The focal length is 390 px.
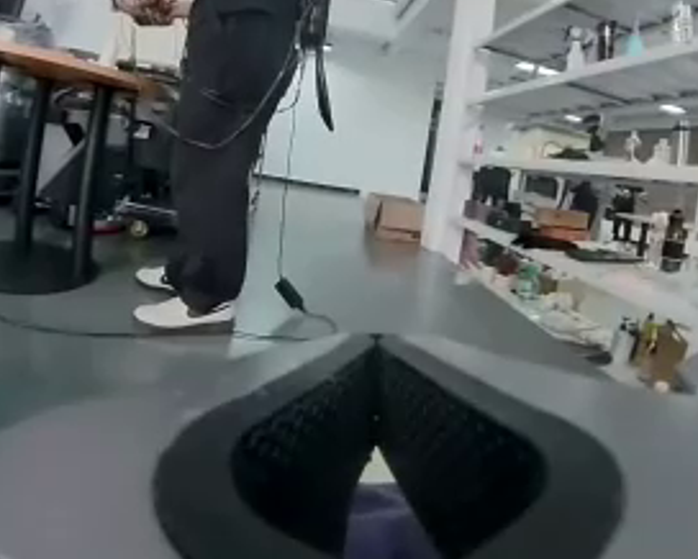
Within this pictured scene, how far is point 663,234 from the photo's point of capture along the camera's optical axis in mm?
1460

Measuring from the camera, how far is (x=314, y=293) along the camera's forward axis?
5.681 ft

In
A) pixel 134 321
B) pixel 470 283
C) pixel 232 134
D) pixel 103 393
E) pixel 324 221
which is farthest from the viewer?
pixel 324 221

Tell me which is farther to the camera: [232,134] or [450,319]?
[450,319]

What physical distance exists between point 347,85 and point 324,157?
117.3cm

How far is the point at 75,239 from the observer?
128.9cm

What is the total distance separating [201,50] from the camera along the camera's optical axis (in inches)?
35.03

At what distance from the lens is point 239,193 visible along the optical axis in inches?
42.25

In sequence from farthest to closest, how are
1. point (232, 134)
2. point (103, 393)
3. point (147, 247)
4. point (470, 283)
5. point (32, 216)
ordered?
point (470, 283) > point (147, 247) > point (32, 216) > point (232, 134) > point (103, 393)

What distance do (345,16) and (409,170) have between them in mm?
2563

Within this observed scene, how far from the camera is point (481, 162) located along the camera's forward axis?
7.459 feet

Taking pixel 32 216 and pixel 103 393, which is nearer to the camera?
pixel 103 393

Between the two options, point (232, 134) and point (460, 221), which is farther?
point (460, 221)

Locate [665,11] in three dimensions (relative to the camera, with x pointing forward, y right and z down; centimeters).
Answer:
(121.6, 156.7, -115.9)

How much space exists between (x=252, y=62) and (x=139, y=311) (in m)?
0.816

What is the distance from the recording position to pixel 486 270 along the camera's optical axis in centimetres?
267.5

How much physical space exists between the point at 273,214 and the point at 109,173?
170.6 cm

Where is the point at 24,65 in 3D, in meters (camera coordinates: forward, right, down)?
(0.881, -1.039, -0.572)

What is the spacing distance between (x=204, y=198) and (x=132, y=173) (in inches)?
43.28

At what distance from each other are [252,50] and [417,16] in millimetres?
3673

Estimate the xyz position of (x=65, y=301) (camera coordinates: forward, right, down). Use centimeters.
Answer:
(115.6, -90.9, 12.6)

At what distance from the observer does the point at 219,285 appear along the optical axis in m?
1.154

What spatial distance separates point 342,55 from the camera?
16.846 ft
